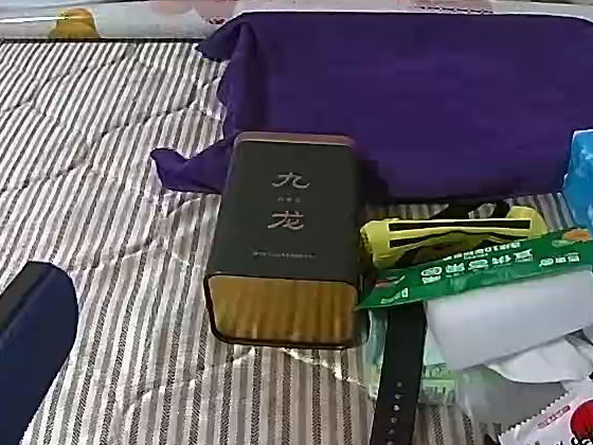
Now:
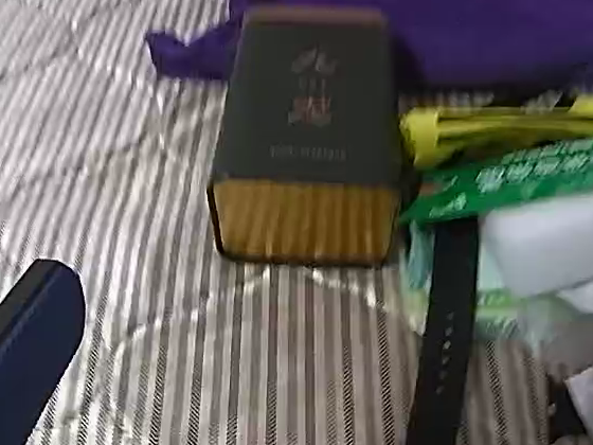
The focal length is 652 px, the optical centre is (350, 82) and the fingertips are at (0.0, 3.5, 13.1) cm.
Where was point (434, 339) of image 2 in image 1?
[386, 403]
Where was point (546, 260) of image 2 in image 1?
[478, 338]
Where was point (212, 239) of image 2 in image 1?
[207, 324]
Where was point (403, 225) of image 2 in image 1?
[362, 312]
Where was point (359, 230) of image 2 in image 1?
[329, 317]
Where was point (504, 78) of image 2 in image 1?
[453, 192]
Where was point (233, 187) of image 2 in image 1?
[225, 280]
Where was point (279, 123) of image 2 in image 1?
[261, 228]
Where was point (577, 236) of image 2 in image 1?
[503, 319]
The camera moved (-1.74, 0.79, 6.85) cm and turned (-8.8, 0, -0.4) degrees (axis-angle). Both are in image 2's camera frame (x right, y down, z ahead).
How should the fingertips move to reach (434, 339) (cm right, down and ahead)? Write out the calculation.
Match in image 1: (386, 403)
Lens distortion: too large to triangulate
Estimated depth ≈ 25.1 cm
Right of the camera ≈ 3.4 cm
Down from the camera ≈ 10.5 cm
Offset = (right, down, depth) - fingertips = (3.4, 10.5, 25.1) - (0.0, 3.5, 13.1) = (3.4, 7.0, 12.0) cm
Between the fingers? no
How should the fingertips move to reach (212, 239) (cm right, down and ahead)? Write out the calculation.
Match in image 1: (207, 324)
Lens distortion: too large to triangulate
Estimated depth ≈ 30.2 cm
Right of the camera ≈ -6.7 cm
Down from the camera ≈ 7.6 cm
Offset = (right, down, depth) - fingertips = (-6.7, 7.6, 30.2) - (0.0, 3.5, 13.1) = (-6.7, 4.1, 17.1) cm
Between the fingers? no
